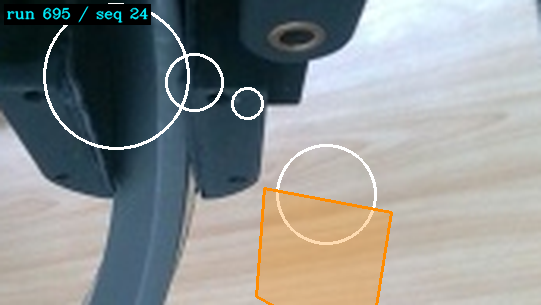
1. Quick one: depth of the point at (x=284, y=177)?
425 mm
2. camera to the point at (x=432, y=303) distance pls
447 mm
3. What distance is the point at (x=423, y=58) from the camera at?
377 mm
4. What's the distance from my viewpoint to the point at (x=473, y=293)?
438 mm
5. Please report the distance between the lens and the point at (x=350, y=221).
431 mm
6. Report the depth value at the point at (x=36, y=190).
465 mm
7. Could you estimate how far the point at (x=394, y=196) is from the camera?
418 mm
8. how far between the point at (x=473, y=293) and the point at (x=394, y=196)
81 mm
